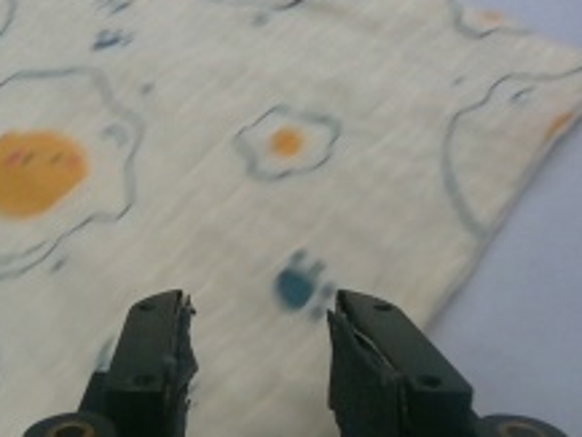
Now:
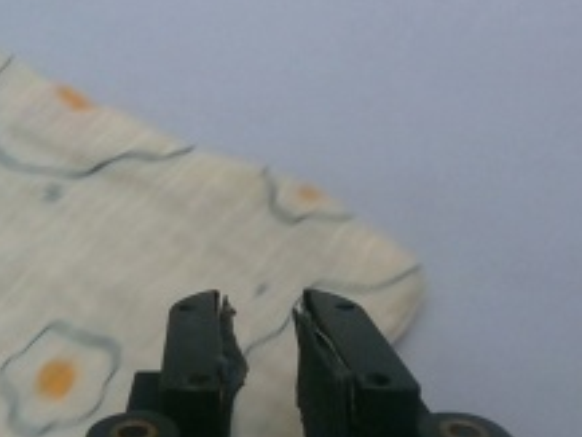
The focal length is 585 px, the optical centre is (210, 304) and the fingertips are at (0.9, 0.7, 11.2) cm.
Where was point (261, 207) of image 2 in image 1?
[448, 27]
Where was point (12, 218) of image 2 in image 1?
[227, 36]
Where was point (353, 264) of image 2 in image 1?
[539, 61]
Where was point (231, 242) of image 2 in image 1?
[425, 51]
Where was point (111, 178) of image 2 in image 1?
[312, 7]
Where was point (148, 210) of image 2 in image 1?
[349, 31]
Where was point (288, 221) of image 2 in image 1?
[474, 36]
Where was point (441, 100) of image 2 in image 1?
out of view
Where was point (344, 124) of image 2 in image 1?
out of view
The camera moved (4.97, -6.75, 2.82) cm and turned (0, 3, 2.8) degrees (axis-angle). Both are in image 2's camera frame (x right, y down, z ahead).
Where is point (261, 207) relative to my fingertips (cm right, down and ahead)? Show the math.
Match in image 1: (448, 27)
Lens distortion: small
Without the rotation = (448, 27) rotated by (0, -3, -2.8) degrees = (400, 22)
Shift in y = 22 − 207 = -185 px
Pixels from centre = 22 − 304 = -282 px
Depth = (focal length × move down − pixels from centre × move ahead) / shift = (585 × (-6.75) − (-282) × 2.82) / (-185) = (-3948.75 − (-795.24)) / (-185) = -3153.51 / (-185) = 17.0 cm
Right of the camera = (x − centre x) × depth / focal length = (261 − 210) × 17.0 / 585 = 1.5 cm
Down from the camera = (y − centre y) × depth / focal length = (207 − 304) × 17.0 / 585 = -2.8 cm
Offset = (right, down, depth) − fingertips = (1.5, -2.8, 17.0) − (0.9, 0.7, 11.2) = (0.6, -3.5, 5.8) cm
Between the fingers? no
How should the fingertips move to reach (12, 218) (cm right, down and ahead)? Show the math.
Match in image 1: (227, 36)
Lens distortion: small
Without the rotation = (227, 36) rotated by (0, -3, -2.8) degrees = (183, 36)
Shift in y = 36 − 218 = -182 px
Pixels from centre = 36 − 304 = -268 px
Depth = (focal length × move down − pixels from centre × move ahead) / shift = (585 × (-6.75) − (-268) × 2.82) / (-182) = (-3948.75 − (-755.76)) / (-182) = -3192.99 / (-182) = 17.5 cm
Right of the camera = (x − centre x) × depth / focal length = (12 − 210) × 17.5 / 585 = -5.9 cm
Down from the camera = (y − centre y) × depth / focal length = (218 − 304) × 17.5 / 585 = -2.6 cm
Offset = (right, down, depth) − fingertips = (-5.9, -2.6, 17.5) − (0.9, 0.7, 11.2) = (-6.8, -3.3, 6.3) cm
Between the fingers? no
